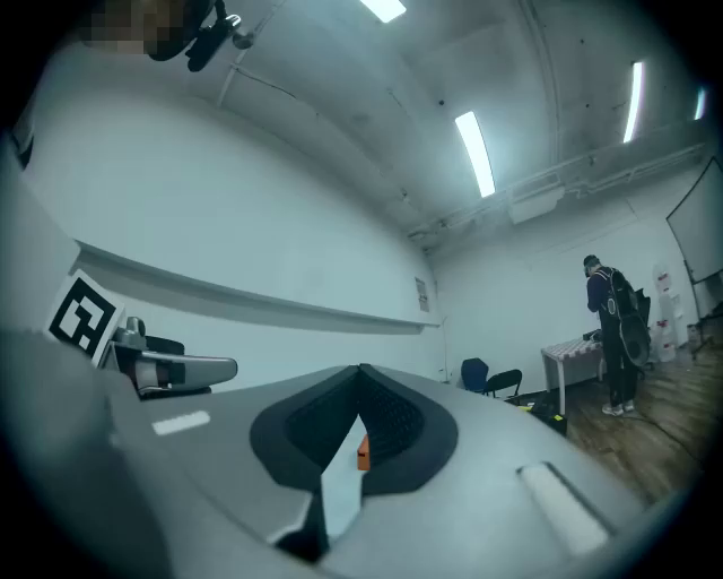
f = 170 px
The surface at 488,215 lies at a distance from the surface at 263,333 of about four hundred three centimetres.
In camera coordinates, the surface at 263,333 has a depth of one hundred one centimetres.
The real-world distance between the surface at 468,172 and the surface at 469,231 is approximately one hundred thirty-four centimetres.
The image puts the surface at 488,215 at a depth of two hundred eighty-two centimetres.
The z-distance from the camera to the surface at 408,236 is three hundred three centimetres.
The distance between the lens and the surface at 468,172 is two hundred centimetres.
